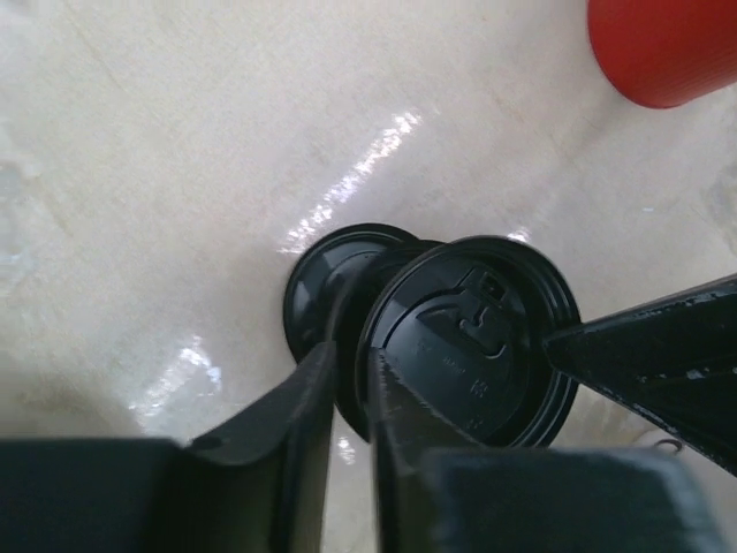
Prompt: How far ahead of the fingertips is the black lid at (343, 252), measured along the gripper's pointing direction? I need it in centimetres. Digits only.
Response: 8.2

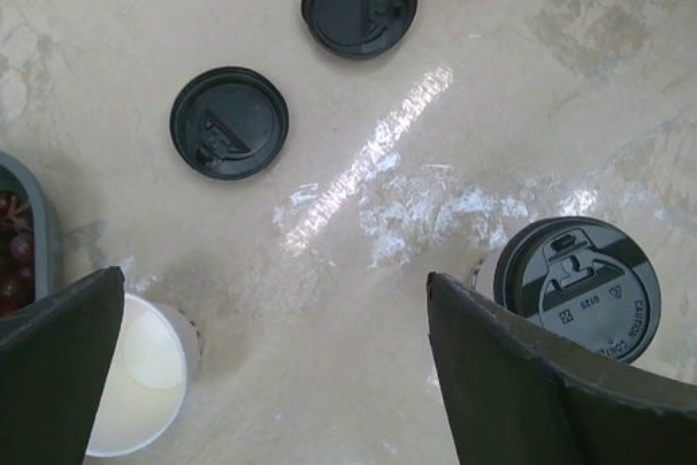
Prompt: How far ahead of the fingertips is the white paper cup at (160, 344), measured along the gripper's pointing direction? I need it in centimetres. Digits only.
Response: 10.1

